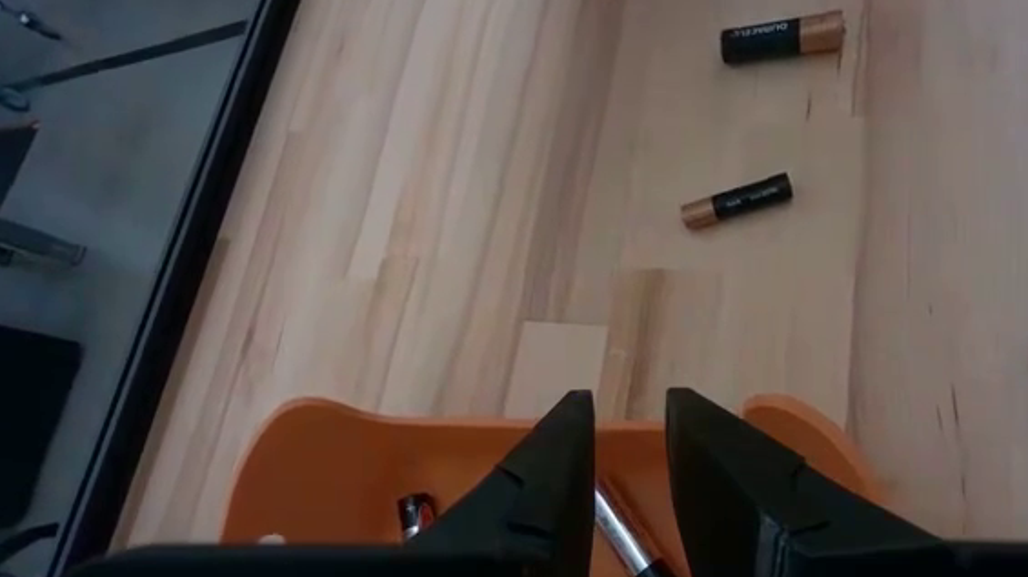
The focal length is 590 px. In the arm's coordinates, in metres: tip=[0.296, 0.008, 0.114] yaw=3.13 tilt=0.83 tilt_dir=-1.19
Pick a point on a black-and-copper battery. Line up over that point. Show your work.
Black-and-copper battery: pixel (808, 35)
Spot straight below the gripper: (724, 489)
Error right in the image ≈ 0.055 m
Error up in the image ≈ 0.172 m
Image right, in the arm's axes = (cos(yaw), sin(yaw)) = (cos(3.13), sin(3.13)) = (-1.000, 0.012)
Image up, in the arm's axes = (-sin(yaw), cos(yaw)) = (-0.012, -1.000)
Move = error right · image right + error up · image up = 0.055 · (-1.000, 0.012) + 0.172 · (-0.012, -1.000) = (-0.057, -0.171) m
Goal = tip + move = (0.296, 0.008) + (-0.057, -0.171) = (0.239, -0.163) m
Length of the move = √((-0.057)² + (-0.171)²) = 0.180 m
Already lined up (within 0.02 m)? 0.180 ≥ 0.02, so no
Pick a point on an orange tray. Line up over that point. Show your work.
Orange tray: pixel (339, 457)
Spot straight below the gripper: (724, 489)
Error right in the image ≈ -0.134 m
Error up in the image ≈ 0.011 m
Image right, in the arm's axes = (cos(yaw), sin(yaw)) = (cos(3.13), sin(3.13)) = (-1.000, 0.012)
Image up, in the arm's axes = (-sin(yaw), cos(yaw)) = (-0.012, -1.000)
Move = error right · image right + error up · image up = -0.134 · (-1.000, 0.012) + 0.011 · (-0.012, -1.000) = (0.134, -0.013) m
Goal = tip + move = (0.296, 0.008) + (0.134, -0.013) = (0.430, -0.005) m
Length of the move = √(0.134² + (-0.013)²) = 0.135 m
Already lined up (within 0.02 m)? 0.135 ≥ 0.02, so no
